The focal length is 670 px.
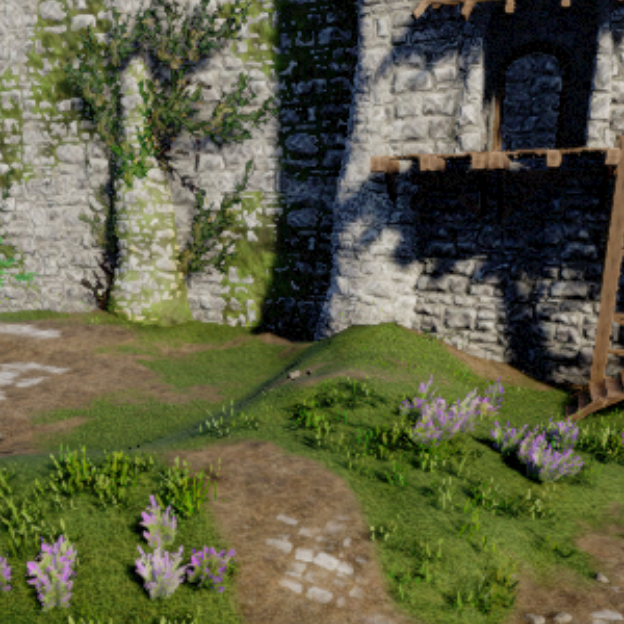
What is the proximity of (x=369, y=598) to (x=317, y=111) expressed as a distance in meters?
19.3

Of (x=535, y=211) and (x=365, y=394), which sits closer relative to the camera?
(x=365, y=394)

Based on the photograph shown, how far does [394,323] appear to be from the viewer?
20.2 metres

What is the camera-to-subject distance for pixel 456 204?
20791mm

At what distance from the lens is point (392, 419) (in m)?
13.8

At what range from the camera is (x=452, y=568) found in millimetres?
8865

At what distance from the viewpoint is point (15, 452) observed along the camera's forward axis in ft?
45.2

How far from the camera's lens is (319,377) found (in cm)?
1610

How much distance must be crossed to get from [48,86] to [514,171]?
1848 cm

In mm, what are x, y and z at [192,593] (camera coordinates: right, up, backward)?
(-1528, -3594, -7937)

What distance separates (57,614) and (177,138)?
70.4 feet

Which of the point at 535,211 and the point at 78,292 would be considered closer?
the point at 535,211

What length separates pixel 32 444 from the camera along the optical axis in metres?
14.6

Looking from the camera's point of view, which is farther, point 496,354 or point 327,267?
point 327,267

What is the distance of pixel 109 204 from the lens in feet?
91.2

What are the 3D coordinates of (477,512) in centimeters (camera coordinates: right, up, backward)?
(266, -326, -1037)

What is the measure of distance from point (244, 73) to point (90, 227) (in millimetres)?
8872

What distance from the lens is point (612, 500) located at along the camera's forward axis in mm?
11757

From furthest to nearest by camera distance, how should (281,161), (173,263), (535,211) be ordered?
(173,263) → (281,161) → (535,211)

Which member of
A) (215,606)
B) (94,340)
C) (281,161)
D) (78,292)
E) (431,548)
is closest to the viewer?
(215,606)

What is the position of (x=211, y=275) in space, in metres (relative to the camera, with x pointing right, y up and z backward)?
(-3.99, 1.22, -26.68)

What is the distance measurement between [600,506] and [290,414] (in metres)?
6.24

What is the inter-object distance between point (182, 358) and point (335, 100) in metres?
10.2
